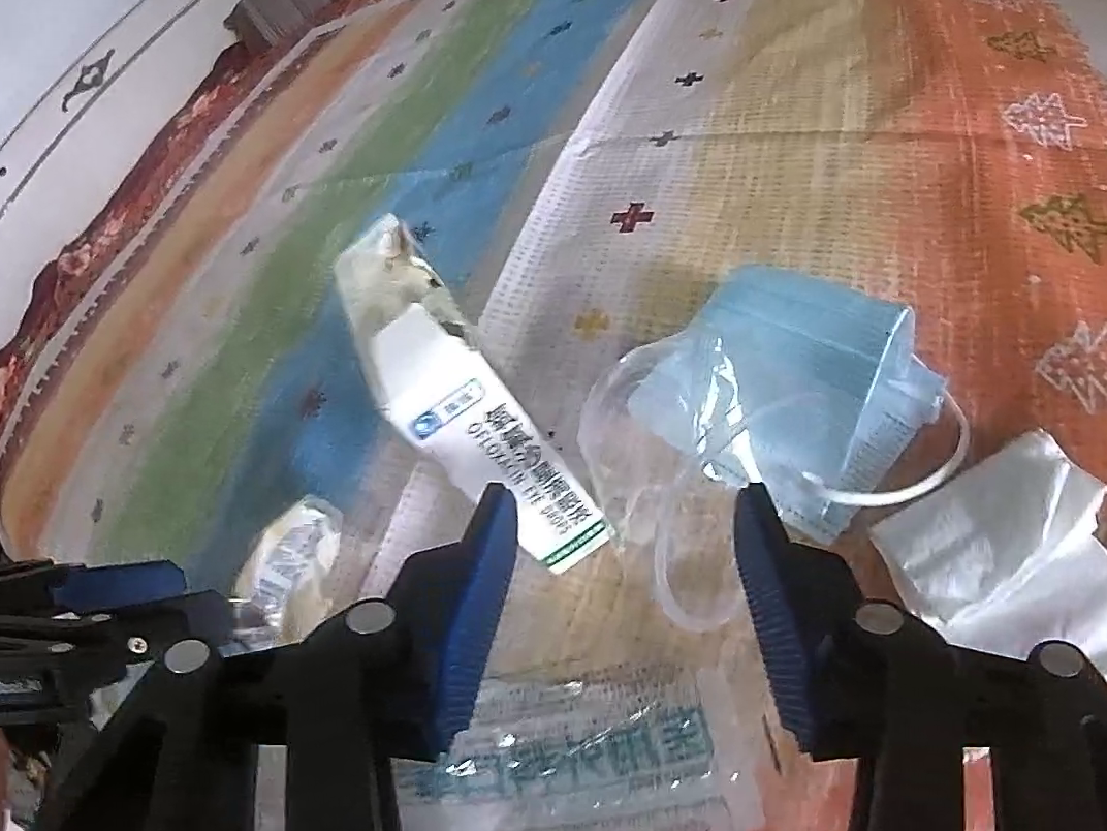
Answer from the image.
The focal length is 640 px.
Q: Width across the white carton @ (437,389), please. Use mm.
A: 25 mm
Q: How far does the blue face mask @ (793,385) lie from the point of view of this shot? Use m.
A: 0.19 m
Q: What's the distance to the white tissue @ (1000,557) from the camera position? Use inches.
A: 6 in
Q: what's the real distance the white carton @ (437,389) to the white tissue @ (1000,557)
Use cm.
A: 15 cm
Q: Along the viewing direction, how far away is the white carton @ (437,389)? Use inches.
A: 5 in
